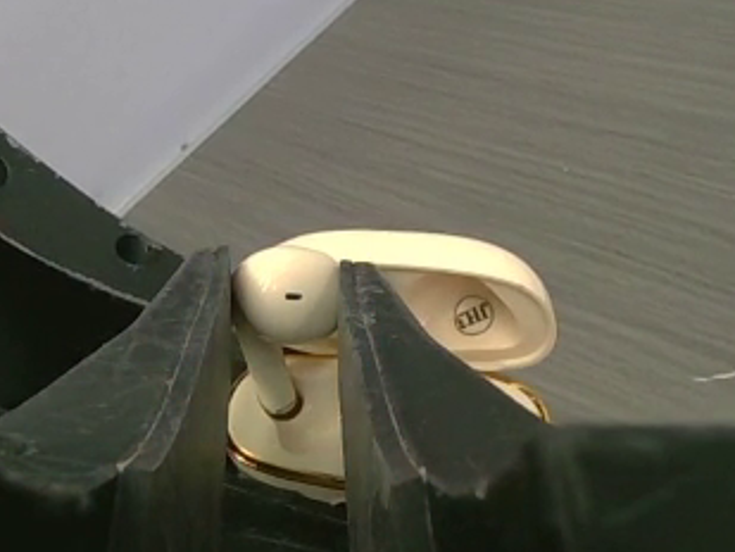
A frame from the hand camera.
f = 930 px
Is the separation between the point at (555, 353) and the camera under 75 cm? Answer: Yes
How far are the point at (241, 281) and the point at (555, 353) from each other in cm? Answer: 38.0
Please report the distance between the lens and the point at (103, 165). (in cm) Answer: 74.8
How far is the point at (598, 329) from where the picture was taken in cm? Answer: 50.9
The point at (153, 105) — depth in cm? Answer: 76.7
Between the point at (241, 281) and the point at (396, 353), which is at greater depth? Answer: point at (241, 281)
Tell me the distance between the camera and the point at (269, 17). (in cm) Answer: 82.9
